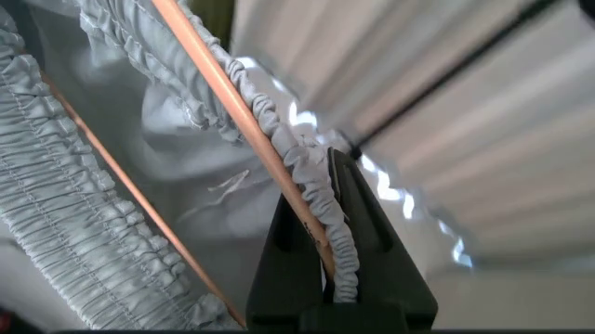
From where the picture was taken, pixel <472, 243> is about 1.62 m away.
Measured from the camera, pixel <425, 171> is 1.44 m away.
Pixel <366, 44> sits 1.11 m from the camera.
